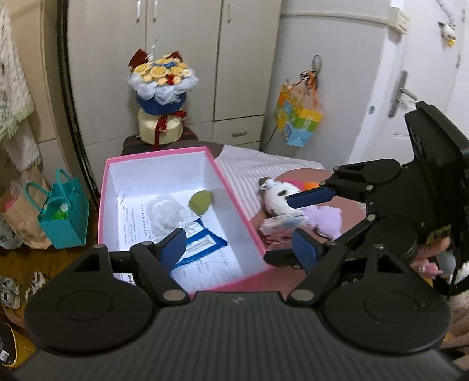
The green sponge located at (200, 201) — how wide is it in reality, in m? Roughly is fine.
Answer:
The green sponge located at (200, 201): about 0.05m.
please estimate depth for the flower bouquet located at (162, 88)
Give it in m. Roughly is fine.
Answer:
About 0.66m.
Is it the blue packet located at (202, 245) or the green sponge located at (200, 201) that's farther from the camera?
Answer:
My answer is the green sponge.
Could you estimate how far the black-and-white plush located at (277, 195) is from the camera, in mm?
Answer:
Its depth is about 418mm.
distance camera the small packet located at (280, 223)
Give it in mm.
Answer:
Depth: 384mm.
